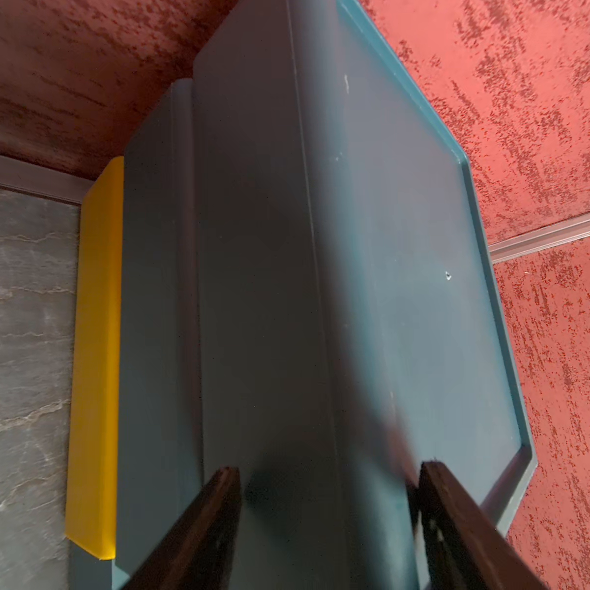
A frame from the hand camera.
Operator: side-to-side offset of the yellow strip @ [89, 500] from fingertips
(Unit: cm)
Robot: left by 12.2cm
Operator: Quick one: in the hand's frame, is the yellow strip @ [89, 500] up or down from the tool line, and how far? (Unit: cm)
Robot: down by 7.7cm
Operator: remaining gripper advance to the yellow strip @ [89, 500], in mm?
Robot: around 43mm
